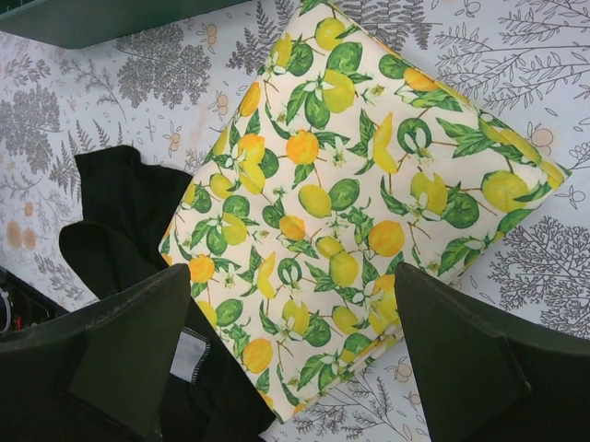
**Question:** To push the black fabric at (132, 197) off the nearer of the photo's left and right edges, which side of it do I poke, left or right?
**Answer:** right

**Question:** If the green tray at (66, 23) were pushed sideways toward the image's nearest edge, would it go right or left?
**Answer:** left

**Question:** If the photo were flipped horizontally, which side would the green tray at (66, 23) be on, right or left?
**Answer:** right

